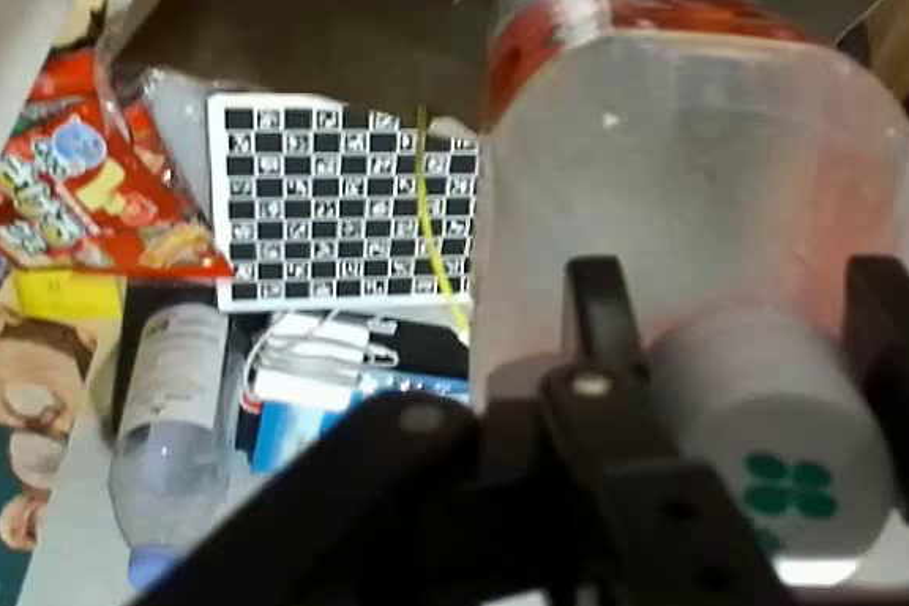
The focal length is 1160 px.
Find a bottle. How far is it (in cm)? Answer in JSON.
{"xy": [180, 412], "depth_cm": 81.2}
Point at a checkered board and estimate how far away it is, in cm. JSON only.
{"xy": [313, 157], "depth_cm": 82.2}
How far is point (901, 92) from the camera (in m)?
1.844
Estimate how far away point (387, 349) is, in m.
0.949
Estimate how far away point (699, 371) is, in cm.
14.7
